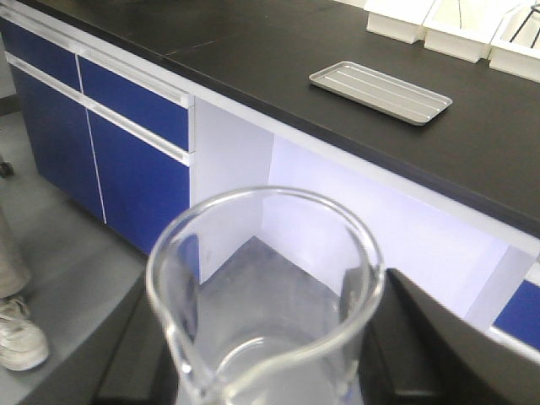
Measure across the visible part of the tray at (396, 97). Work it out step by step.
Actual size ≈ 23.5 cm
Edges: (321, 70), (438, 113)
Apparent size = √((438 - 321)² + (113 - 70)²) = 125 px
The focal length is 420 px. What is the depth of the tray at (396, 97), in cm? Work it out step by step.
Depth = focal length × actual size / apparent size = 420 × 23.5 / 125 = 79.0 cm
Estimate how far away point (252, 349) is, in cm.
13.6
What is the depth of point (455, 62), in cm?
97.0
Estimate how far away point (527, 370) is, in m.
0.069
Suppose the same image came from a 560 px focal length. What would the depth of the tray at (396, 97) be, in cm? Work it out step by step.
Depth = focal length × actual size / apparent size = 560 × 23.5 / 125 = 105.3 cm
